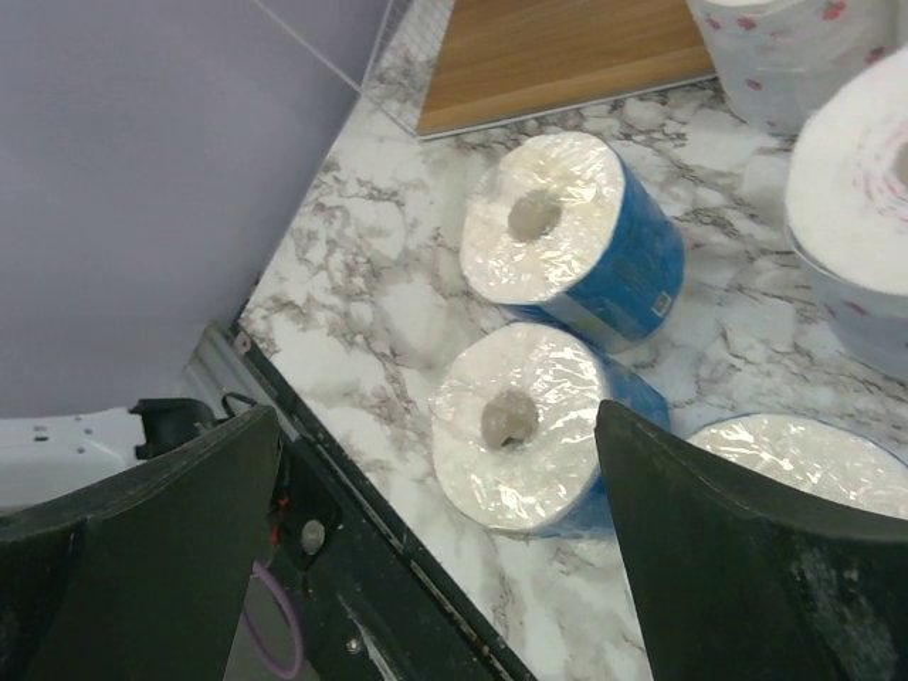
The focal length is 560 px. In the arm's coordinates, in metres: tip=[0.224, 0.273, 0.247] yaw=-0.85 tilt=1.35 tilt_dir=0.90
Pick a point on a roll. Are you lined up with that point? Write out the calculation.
Roll: at (569, 244)
Going straight down, the gripper lands at: (694, 505)
Gap right in the image ≈ -0.012 m
Gap up in the image ≈ 0.125 m
Image right, in the arm's axes = (cos(yaw), sin(yaw)) = (cos(-0.85), sin(-0.85)) = (0.660, -0.751)
Image up, in the arm's axes = (-sin(yaw), cos(yaw)) = (0.751, 0.660)
Move = gap right * image right + gap up * image up = -0.012 * (0.660, -0.751) + 0.125 * (0.751, 0.660) = (0.086, 0.092) m
Target = tip + move = (0.224, 0.273) + (0.086, 0.092) = (0.310, 0.365) m
Length of the move = sqrt(0.086^2 + 0.092^2) = 0.126 m
Lined up (within 0.02 m)? 0.126 >= 0.02, so no
